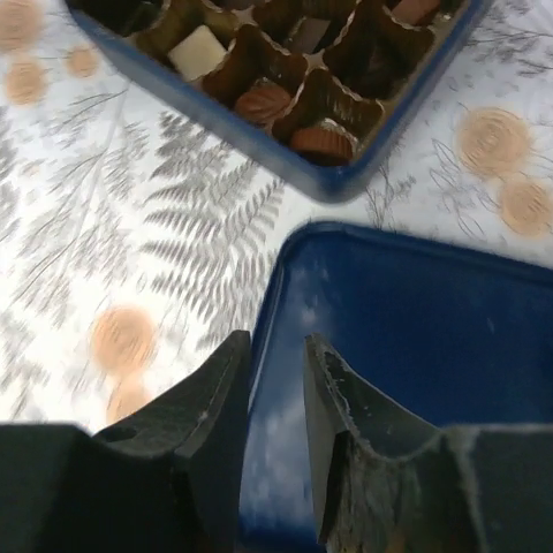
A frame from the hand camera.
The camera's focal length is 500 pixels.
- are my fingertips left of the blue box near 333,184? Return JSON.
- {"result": true}
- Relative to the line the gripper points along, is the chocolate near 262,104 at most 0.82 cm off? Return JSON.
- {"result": false}
